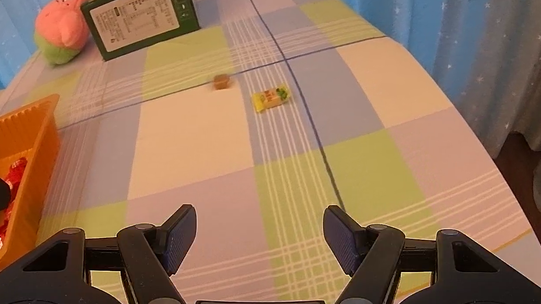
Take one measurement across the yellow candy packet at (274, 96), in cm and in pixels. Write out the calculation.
Physical span ~ 4.8 cm
Endpoints: (253, 104), (289, 92)
Span in pixels = sqrt((289 - 253)**2 + (104 - 92)**2) = 38 px
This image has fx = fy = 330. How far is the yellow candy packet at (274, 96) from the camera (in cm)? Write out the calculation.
Depth = focal length * physical span / span in pixels = 330 * 4.8 / 38 = 41.7 cm
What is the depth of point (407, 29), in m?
0.86
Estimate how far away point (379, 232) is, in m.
0.09
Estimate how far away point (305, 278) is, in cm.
25.0
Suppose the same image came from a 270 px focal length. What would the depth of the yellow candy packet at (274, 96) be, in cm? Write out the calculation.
Depth = focal length * physical span / span in pixels = 270 * 4.8 / 38 = 34.1 cm
